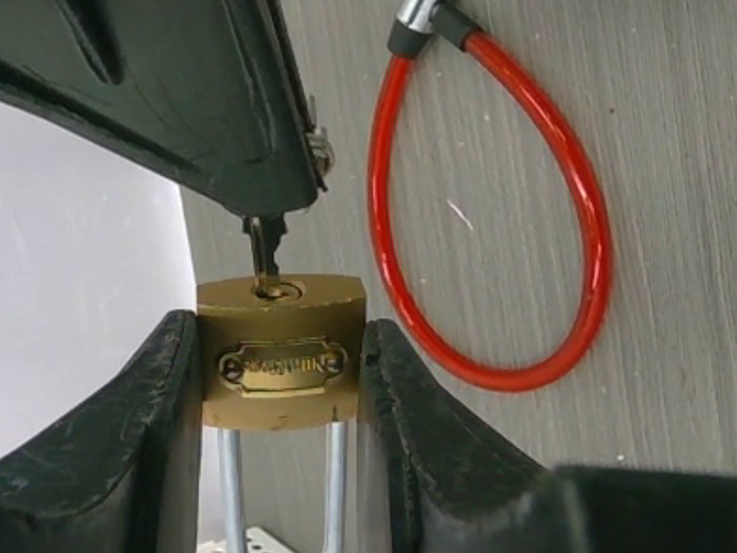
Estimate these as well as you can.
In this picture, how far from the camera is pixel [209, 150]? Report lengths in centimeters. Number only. 12.1
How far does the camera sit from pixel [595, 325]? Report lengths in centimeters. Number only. 43.1
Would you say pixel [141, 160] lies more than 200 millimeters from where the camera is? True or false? False.
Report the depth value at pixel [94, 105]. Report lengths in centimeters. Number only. 11.3
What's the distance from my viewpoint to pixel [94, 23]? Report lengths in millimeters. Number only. 104
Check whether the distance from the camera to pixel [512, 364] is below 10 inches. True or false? False.
